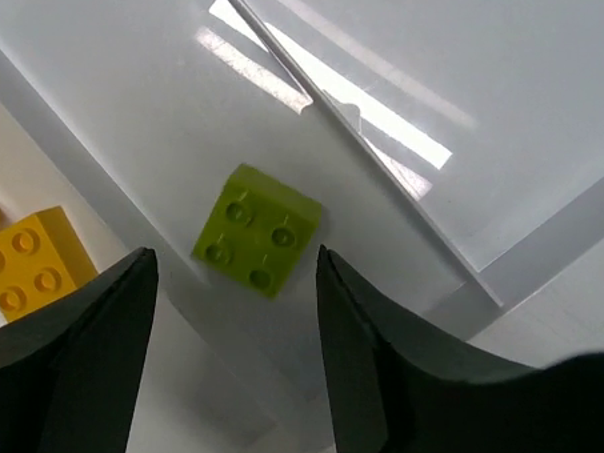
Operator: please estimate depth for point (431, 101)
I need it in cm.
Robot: 18.6cm
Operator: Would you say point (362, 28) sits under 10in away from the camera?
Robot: yes
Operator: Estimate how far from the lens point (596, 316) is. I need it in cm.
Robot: 20.1cm
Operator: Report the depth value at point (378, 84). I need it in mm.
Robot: 185mm
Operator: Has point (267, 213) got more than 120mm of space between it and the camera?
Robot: yes
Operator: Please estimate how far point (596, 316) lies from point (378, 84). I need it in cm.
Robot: 11.7cm
